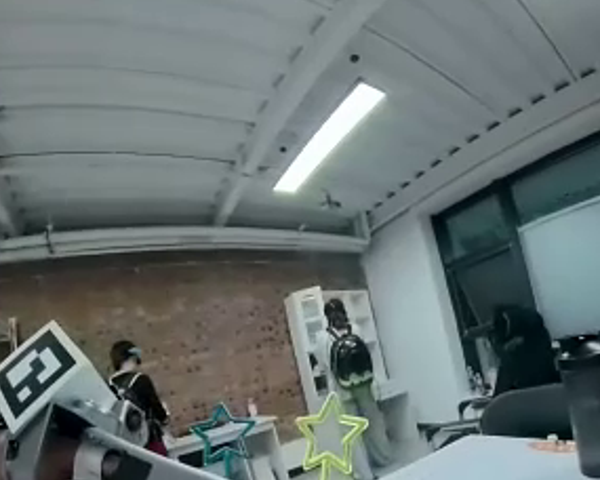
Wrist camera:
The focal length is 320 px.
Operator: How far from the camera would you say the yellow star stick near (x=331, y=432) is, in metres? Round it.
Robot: around 2.7 meters
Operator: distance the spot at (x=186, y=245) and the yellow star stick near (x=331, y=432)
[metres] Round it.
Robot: around 2.3 meters
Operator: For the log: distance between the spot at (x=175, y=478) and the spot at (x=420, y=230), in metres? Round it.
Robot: around 3.7 meters
